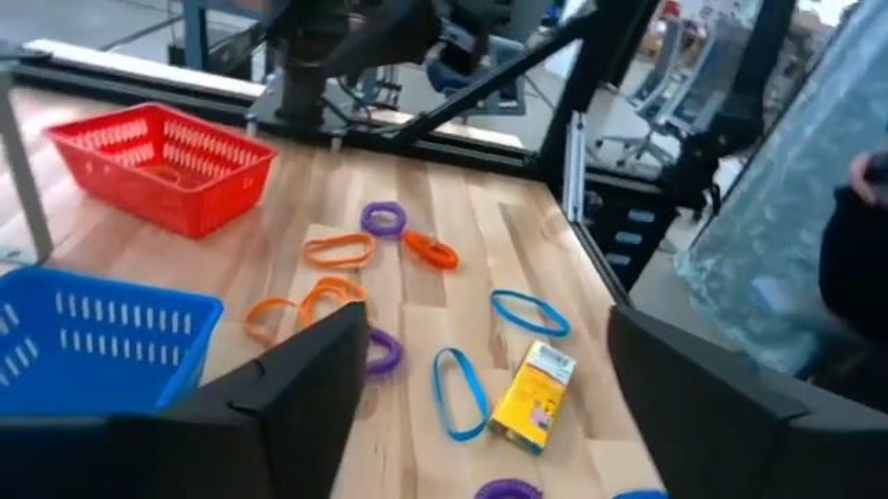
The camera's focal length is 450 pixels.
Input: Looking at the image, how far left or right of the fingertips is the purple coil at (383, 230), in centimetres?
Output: 7.6 left
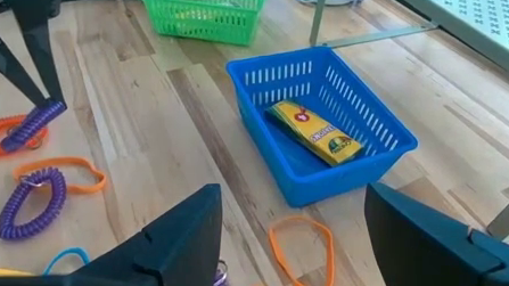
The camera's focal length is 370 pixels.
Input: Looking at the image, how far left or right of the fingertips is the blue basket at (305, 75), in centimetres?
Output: 3.0 right
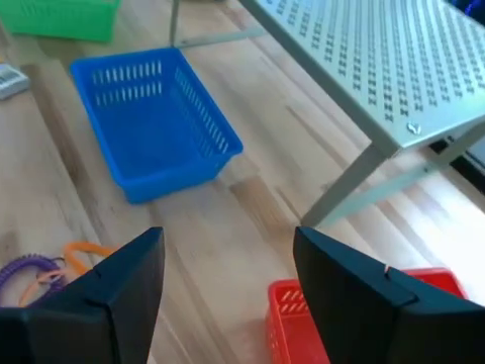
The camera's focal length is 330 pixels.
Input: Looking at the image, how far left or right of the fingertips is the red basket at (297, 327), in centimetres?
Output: 6.3 right
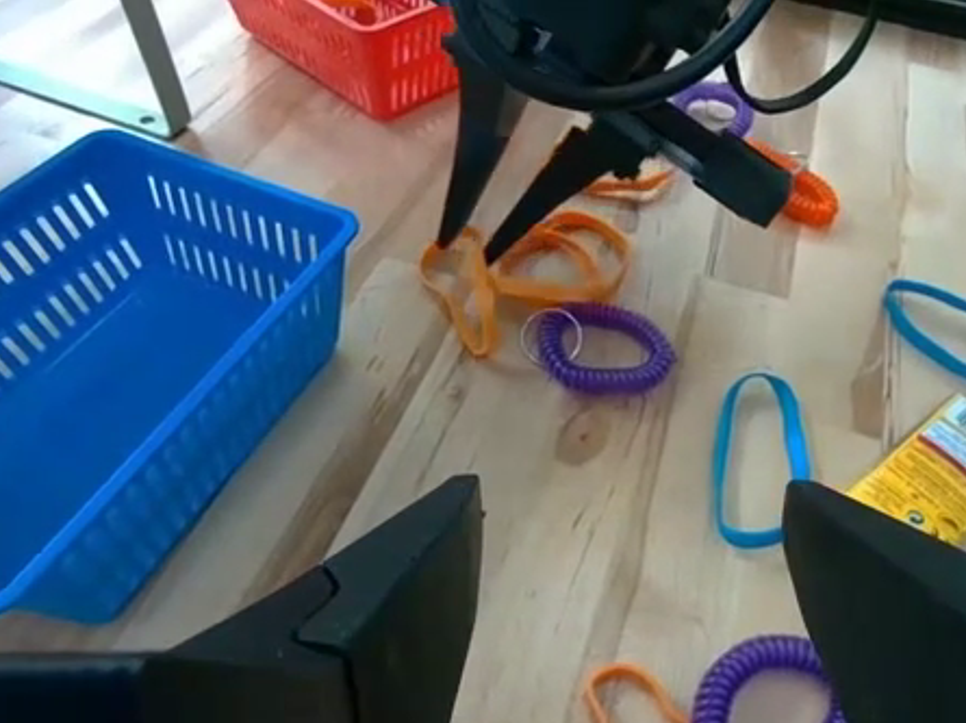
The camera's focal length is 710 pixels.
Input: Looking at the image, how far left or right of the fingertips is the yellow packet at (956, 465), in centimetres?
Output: 13.0 right
